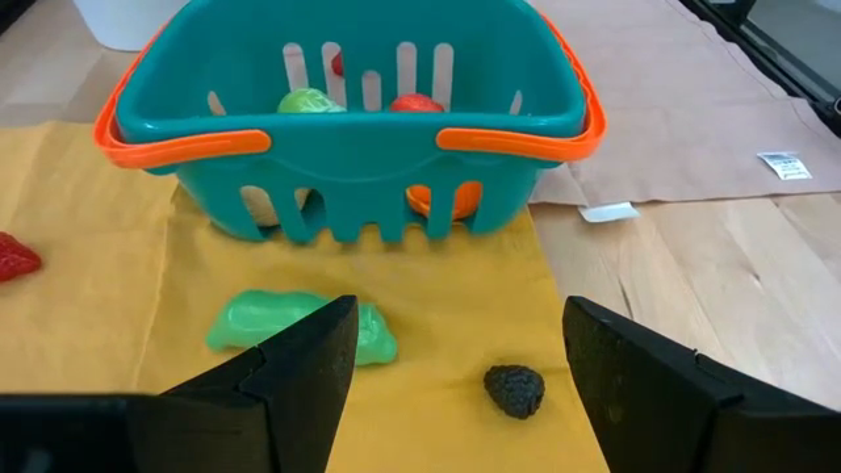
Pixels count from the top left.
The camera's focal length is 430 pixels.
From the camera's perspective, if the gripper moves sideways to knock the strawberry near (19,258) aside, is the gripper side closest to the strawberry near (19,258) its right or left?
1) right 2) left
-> 2)
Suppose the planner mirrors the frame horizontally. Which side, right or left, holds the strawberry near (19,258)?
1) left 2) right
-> 2)
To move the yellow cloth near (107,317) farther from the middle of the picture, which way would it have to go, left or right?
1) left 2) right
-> 1)
